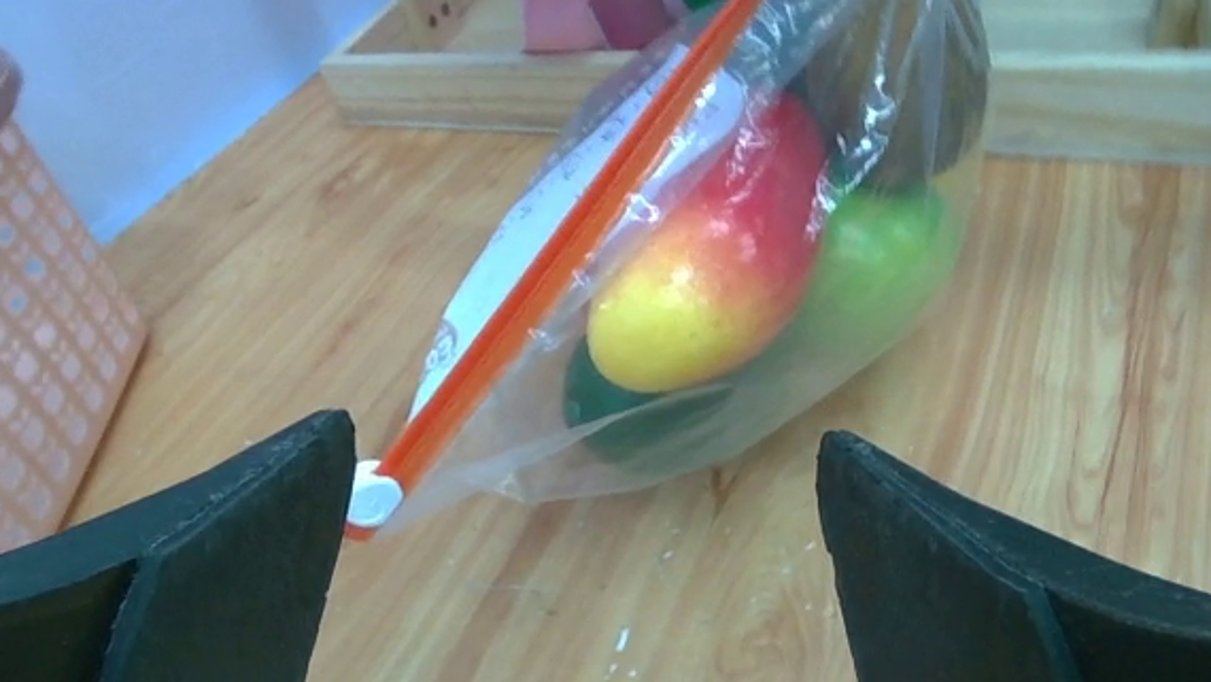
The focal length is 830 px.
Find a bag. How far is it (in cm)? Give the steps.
Location: (740, 222)
Edge pixels: (386, 528), (978, 14)
Size in the image = sqrt((978 - 386)**2 + (528 - 14)**2) = 784 px
True size ~ 22.5 cm
Distance = focal length * true size / size in the image = 830 * 22.5 / 784 = 23.8 cm
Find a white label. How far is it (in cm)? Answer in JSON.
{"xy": [717, 115], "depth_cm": 20.9}
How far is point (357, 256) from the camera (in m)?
0.521
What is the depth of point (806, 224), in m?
0.236
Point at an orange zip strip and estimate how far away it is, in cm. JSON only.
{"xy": [581, 232], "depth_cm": 20.5}
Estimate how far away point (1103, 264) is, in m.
0.379
